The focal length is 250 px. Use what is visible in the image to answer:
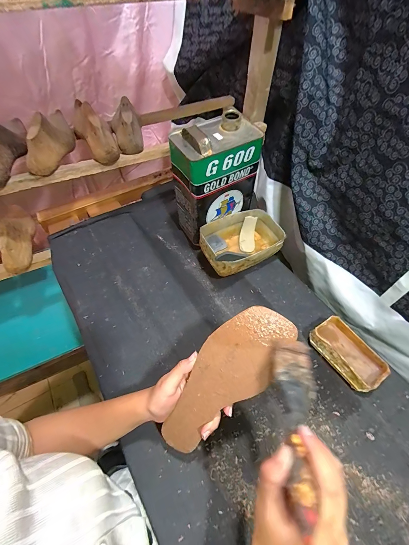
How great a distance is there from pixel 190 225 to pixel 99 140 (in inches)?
9.79

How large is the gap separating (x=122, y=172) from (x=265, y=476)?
1072 millimetres

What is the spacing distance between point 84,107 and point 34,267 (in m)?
0.38

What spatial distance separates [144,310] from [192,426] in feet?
0.85

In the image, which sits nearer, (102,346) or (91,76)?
(102,346)

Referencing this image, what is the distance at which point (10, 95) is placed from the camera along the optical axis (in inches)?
27.17

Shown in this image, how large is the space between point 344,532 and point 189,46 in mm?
1023

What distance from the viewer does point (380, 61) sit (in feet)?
1.46

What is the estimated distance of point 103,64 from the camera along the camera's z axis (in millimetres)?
812

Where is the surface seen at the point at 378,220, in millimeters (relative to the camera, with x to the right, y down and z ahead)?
(367, -109, 530)

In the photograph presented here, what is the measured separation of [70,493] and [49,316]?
665 mm

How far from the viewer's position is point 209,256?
21.88 inches

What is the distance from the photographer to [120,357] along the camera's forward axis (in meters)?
0.47

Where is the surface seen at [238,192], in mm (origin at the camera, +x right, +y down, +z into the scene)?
(76, -180, 562)

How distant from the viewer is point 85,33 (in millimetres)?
717

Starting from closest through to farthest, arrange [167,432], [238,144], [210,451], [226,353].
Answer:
[226,353] → [167,432] → [210,451] → [238,144]

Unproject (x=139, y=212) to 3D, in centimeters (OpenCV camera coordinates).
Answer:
(-18.0, -16.6, 69.2)

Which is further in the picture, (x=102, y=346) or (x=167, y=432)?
(x=102, y=346)

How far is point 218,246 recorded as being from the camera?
24.16 inches

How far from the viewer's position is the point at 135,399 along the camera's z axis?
1.119ft

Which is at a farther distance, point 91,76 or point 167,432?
point 91,76

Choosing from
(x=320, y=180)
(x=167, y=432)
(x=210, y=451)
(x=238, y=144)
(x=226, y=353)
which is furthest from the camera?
(x=320, y=180)

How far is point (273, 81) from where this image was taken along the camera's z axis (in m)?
0.62
